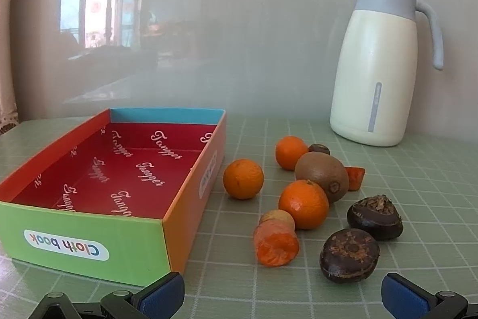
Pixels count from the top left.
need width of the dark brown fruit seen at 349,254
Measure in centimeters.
About 4.0 centimeters across.

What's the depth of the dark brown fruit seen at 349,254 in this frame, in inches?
The depth is 7.7 inches.

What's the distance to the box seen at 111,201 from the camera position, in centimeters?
That's 25.5 centimeters.

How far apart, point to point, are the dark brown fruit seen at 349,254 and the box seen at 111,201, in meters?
About 0.220 meters.

